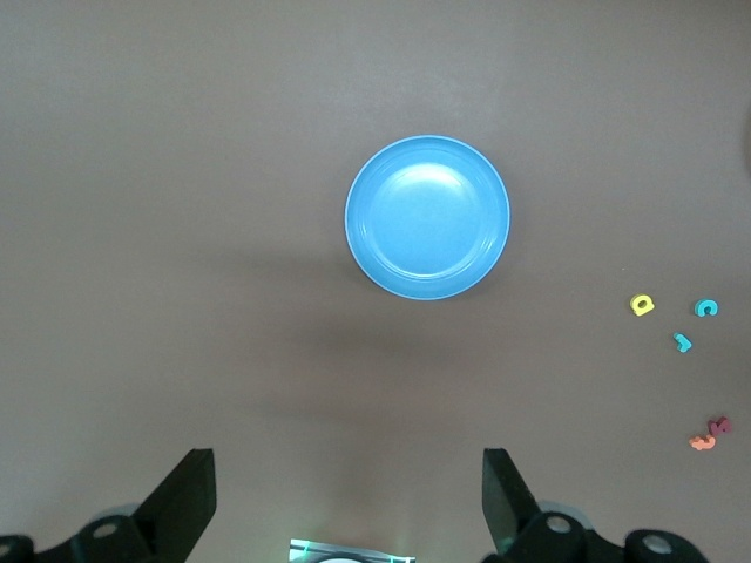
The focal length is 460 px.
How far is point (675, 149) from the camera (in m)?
0.539
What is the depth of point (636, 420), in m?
0.626
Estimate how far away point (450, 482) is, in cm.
66.0
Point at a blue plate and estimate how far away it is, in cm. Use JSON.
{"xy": [426, 214], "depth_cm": 56.2}
